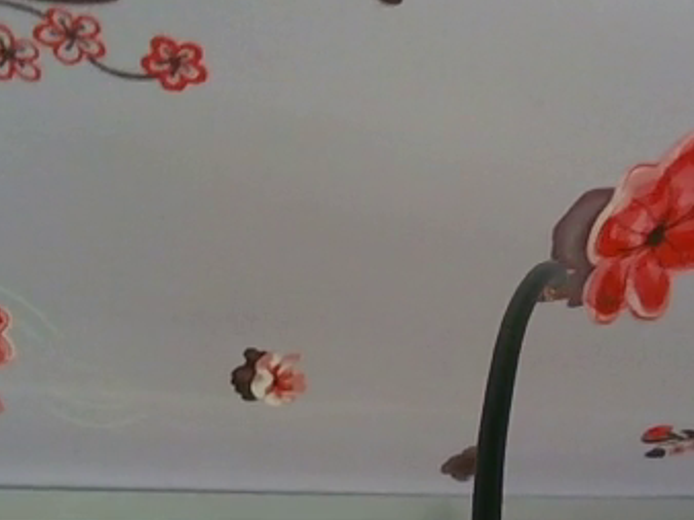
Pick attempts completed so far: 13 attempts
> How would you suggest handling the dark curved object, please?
Gently, gripping its upright part.
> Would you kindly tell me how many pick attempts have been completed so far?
13 attempts
> Tell me the distance between the surface at column 323, row 231 and the back wall located at column 419, row 231.
4.1 cm
> How much farther into the scene does the surface at column 64, row 488 lie than the back wall located at column 419, row 231?
12.3 cm
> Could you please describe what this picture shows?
It shows a pale greyish surface decorated with red and pink flowers, with a dark, curved, tube-like object standing in front of it on the right.
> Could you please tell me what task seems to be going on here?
No particular task is clear from this view.
> In this picture, how far from the camera is the surface at column 413, row 282?
36.7 cm
